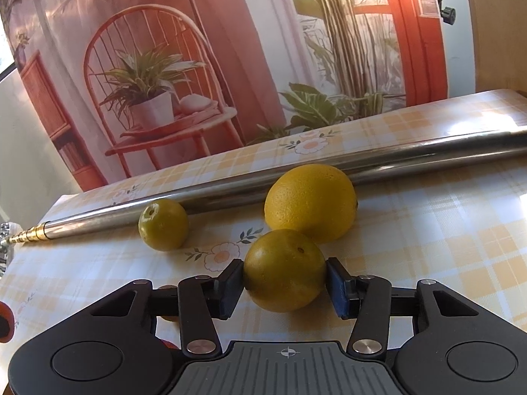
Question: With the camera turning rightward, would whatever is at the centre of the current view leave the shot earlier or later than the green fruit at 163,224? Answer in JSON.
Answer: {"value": "later"}

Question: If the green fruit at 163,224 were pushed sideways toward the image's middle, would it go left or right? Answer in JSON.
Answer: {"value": "right"}

